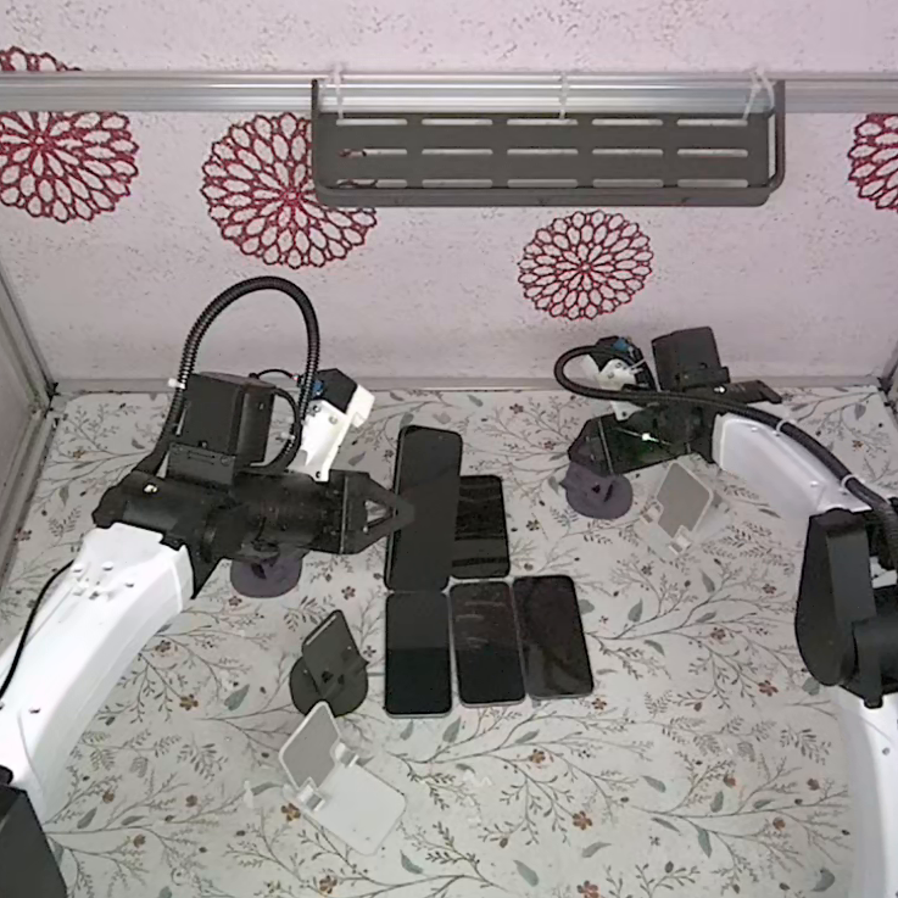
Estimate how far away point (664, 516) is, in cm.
107.2
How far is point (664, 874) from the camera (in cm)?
83.8
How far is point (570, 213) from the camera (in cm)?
109.7
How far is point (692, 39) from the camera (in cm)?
92.8
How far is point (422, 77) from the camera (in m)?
0.94
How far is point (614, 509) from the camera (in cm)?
110.2
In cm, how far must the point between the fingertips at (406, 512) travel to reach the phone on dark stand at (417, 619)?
23.6
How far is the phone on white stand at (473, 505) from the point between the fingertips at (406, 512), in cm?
31.4
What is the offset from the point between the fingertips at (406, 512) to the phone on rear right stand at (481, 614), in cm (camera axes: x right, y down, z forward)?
7.8, 12.3, 20.9
